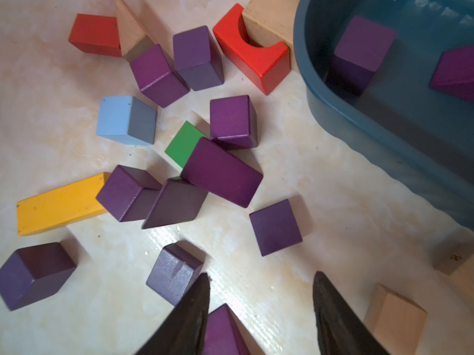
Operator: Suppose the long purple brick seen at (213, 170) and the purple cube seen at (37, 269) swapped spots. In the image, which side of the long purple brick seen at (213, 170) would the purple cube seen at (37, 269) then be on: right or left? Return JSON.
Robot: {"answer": "right"}
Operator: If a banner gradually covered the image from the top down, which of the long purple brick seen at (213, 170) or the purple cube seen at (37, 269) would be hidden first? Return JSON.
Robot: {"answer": "the long purple brick"}
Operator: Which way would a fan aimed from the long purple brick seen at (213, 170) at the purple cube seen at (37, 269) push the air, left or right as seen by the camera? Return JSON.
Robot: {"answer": "left"}
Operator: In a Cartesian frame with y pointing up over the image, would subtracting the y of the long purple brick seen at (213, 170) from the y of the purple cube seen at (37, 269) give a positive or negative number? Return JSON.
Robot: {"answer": "negative"}
